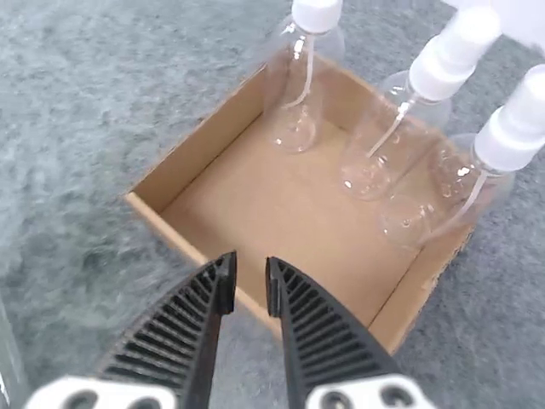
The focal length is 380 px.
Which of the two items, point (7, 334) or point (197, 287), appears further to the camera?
point (7, 334)

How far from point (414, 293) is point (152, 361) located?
166 mm

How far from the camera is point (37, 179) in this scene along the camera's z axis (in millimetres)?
263

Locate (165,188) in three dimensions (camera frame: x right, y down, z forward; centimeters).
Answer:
(-7.2, -1.0, 24.1)

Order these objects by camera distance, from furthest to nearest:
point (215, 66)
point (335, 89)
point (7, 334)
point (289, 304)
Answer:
point (215, 66), point (335, 89), point (7, 334), point (289, 304)

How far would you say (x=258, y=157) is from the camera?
11.16 inches

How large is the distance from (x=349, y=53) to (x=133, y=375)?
1.055 feet

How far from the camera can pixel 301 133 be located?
10.93 inches

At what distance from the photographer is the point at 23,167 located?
0.872 feet

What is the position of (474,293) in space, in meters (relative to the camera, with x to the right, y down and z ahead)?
(0.130, 0.059, 0.259)

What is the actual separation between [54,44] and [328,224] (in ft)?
0.87

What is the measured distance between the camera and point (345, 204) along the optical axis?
27.4 cm

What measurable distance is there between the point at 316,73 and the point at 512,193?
186 millimetres

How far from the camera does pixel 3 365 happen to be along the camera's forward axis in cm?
21.6

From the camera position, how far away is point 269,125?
0.926 ft

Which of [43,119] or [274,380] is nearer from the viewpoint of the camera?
[274,380]

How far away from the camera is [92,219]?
25.5cm

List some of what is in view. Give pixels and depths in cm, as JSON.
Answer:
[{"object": "cardboard box", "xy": [171, 175], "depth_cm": 23.6}]
